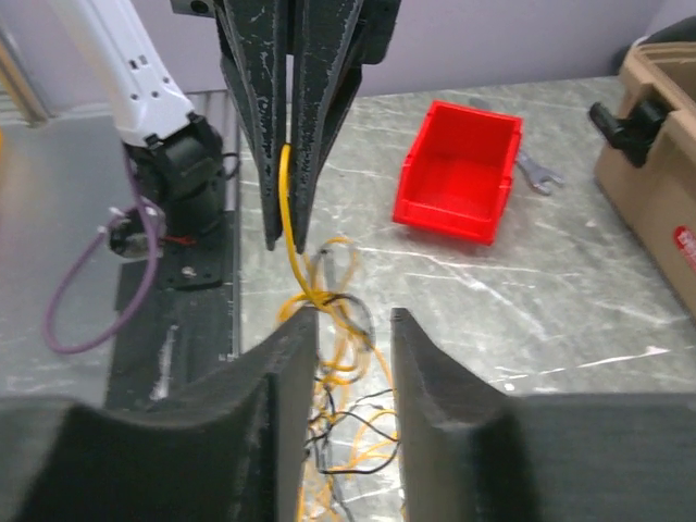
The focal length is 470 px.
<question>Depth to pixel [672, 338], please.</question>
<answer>It's 47.6 cm away.</answer>
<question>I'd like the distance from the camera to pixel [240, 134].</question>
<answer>Depth: 70.9 cm.</answer>
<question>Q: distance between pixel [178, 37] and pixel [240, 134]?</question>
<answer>16.7 cm</answer>
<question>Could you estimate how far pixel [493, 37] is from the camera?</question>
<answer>Its depth is about 76.1 cm.</answer>
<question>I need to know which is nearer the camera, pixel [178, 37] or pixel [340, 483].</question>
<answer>It's pixel [340, 483].</answer>
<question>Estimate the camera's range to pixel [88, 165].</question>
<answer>Roughly 66.6 cm.</answer>
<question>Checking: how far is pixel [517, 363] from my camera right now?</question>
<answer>Around 46.4 cm.</answer>
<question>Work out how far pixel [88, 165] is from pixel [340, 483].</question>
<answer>About 54.5 cm, straight-line.</answer>
